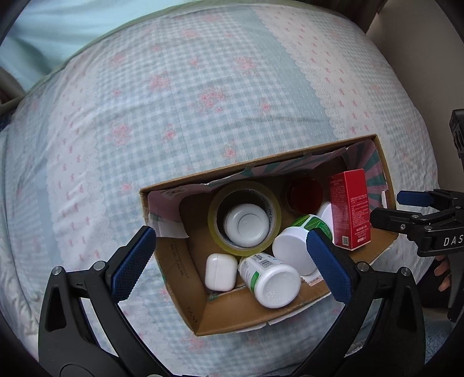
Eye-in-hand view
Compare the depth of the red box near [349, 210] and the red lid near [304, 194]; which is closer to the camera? the red box
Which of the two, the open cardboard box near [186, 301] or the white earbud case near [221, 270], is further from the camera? the white earbud case
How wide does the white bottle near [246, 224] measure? around 5.5 cm
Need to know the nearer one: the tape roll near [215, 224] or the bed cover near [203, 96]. the tape roll
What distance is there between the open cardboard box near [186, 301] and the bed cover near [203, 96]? around 29.9 cm
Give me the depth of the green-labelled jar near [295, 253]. around 19.2 cm
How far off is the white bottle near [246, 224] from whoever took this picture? around 21.1 cm
